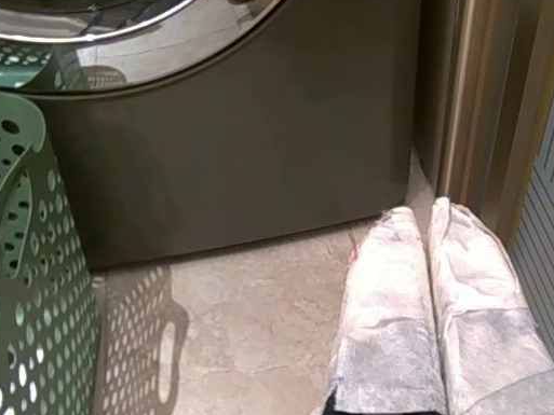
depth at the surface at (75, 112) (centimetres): 74.3
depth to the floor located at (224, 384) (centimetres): 81.4
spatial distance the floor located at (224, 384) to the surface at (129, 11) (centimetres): 41.9
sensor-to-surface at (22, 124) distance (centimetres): 72.9
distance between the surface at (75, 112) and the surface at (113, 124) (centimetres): 3.9
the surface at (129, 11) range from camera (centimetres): 67.5
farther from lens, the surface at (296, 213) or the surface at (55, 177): surface at (296, 213)
